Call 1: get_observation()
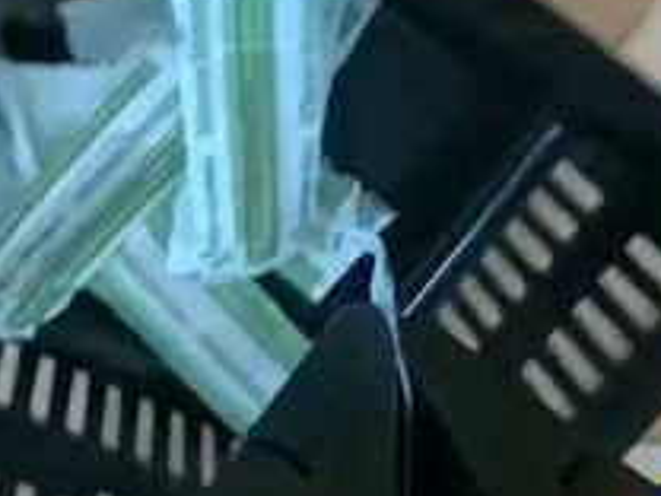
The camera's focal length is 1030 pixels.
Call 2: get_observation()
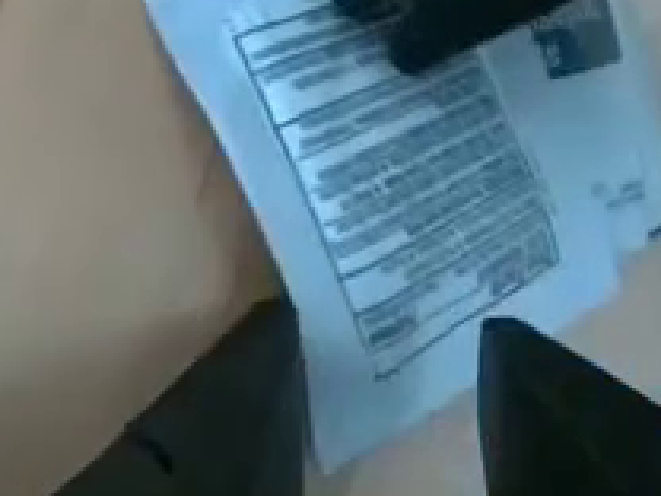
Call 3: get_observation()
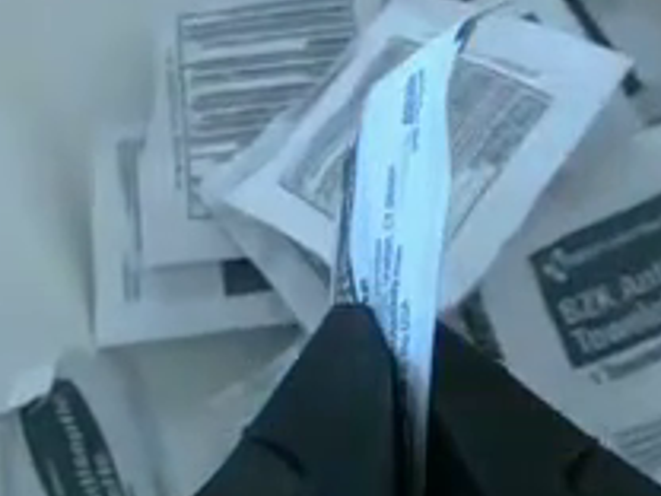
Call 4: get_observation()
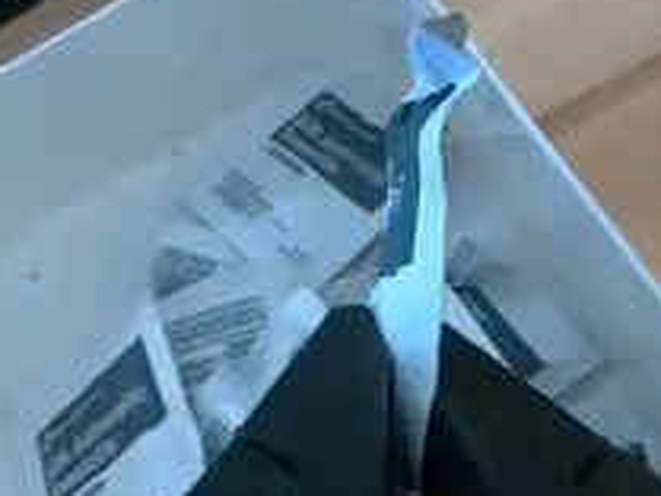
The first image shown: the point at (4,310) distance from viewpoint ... 172 mm
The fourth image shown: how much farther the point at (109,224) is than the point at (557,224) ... 59 mm
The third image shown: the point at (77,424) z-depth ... 167 mm
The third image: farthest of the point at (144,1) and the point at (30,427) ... The point at (144,1)
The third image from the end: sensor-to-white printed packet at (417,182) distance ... 126 mm
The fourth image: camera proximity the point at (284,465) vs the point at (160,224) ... The point at (284,465)
